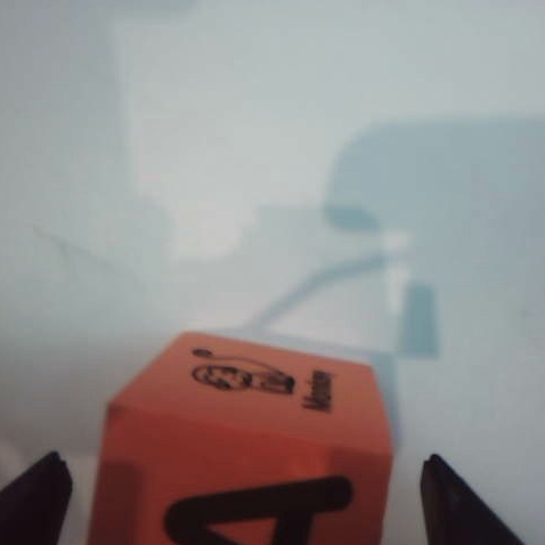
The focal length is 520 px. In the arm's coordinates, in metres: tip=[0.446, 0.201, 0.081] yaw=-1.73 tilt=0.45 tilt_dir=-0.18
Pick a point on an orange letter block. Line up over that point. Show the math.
Orange letter block: at (249, 457)
Going straight down, the gripper lands at: (246, 473)
Gap right in the image ≈ 0.002 m
Gap up in the image ≈ 0.009 m
Image right, in the arm's axes = (cos(yaw), sin(yaw)) = (cos(-1.73), sin(-1.73)) = (-0.159, -0.987)
Image up, in the arm's axes = (-sin(yaw), cos(yaw)) = (0.987, -0.159)
Move = gap right × image right + gap up × image up = 0.002 × (-0.159, -0.987) + 0.009 × (0.987, -0.159) = (0.009, -0.003) m
New position = tip + move = (0.446, 0.201) + (0.009, -0.003) = (0.455, 0.198) m
Distance to move = √(0.009² + (-0.003)²) = 0.009 m
Lined up before moving (within 0.02 m)? 0.009 < 0.02, so yes
